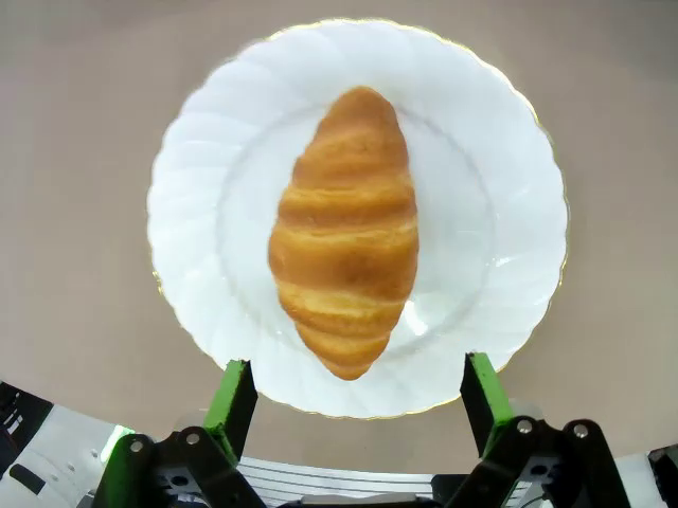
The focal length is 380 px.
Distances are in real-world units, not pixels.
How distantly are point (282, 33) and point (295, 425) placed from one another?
250 millimetres

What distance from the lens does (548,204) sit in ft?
0.547

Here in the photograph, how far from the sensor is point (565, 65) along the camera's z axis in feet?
0.495

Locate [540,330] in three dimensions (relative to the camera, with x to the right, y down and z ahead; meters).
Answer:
(0.123, 0.042, 0.211)

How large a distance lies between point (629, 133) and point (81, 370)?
1.421 feet

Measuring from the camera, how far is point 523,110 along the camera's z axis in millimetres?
151

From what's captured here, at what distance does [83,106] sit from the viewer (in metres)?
0.182

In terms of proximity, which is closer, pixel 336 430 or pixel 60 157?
pixel 60 157

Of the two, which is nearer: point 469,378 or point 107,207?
point 469,378

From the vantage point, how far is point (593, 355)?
215 millimetres

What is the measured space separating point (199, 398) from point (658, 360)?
352 mm

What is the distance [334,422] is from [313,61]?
0.228 m

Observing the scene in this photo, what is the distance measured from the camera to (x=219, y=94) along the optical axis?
16.4cm

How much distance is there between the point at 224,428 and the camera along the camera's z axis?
0.331 ft

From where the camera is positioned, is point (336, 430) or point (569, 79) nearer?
point (569, 79)

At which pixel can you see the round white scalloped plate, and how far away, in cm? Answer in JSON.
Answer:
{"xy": [498, 211], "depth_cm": 17.4}

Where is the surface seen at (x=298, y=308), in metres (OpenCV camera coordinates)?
(-0.019, 0.021, 0.170)

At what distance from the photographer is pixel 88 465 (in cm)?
39.8
